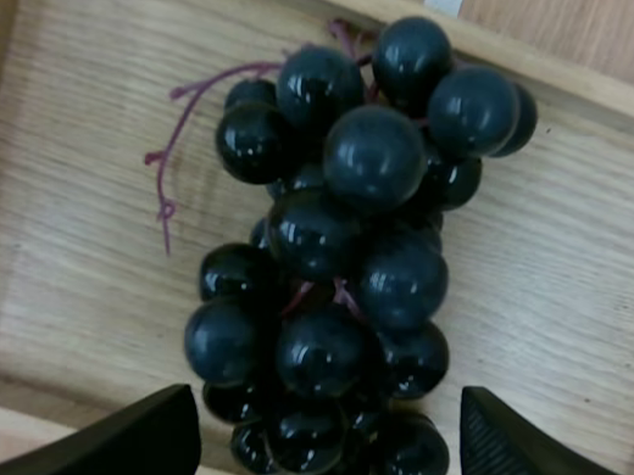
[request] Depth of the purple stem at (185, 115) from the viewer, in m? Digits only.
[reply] 0.145
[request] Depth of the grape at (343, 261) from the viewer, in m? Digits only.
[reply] 0.103
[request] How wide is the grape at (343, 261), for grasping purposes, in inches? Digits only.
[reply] 0.8
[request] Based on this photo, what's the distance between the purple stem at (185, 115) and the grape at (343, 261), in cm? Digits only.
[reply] 8.2
